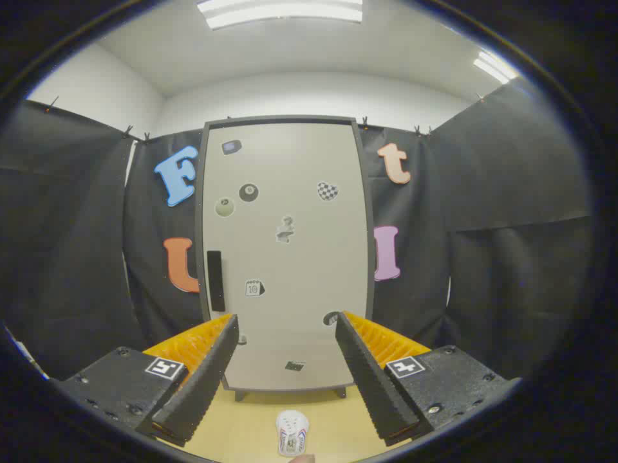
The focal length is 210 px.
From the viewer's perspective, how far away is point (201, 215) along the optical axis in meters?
0.421

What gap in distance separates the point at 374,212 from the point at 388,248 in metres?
0.257

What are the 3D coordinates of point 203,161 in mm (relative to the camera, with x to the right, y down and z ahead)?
(-245, -195, 431)

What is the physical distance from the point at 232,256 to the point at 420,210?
1121mm

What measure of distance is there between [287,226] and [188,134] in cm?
119.5

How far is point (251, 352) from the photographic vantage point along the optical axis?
41.7 cm

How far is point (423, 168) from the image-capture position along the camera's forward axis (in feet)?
3.507

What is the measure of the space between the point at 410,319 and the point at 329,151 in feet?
4.053

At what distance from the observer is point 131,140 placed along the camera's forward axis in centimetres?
93.9

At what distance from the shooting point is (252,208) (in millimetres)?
437

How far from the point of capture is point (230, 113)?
60.55 inches

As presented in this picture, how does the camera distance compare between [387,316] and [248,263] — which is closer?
[248,263]

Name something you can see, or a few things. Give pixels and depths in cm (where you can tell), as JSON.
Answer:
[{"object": "white shoe", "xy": [293, 432]}, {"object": "light wooden floor", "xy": [256, 418]}, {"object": "shoe cabinet", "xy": [285, 257], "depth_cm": 43.8}]

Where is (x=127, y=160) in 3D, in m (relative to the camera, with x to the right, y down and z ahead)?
(-1.174, -0.573, 0.929)

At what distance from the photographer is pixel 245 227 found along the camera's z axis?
432mm

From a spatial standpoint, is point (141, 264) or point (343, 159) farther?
point (141, 264)

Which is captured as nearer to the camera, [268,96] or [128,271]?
[128,271]

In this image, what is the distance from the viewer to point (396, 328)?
1172 mm
